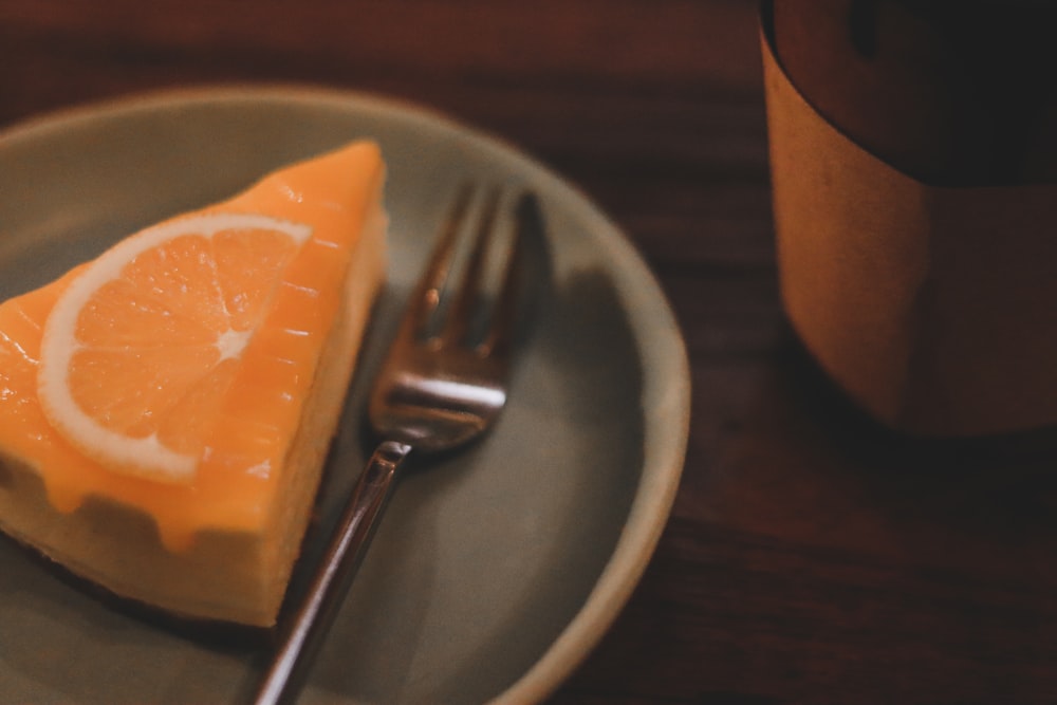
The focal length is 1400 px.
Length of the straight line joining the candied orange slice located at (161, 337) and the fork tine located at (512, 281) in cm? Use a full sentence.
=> As the crow flies, the candied orange slice located at (161, 337) to the fork tine located at (512, 281) is 7.8 centimetres.
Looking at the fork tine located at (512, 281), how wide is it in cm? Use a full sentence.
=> The fork tine located at (512, 281) measures 0.4 centimetres across.
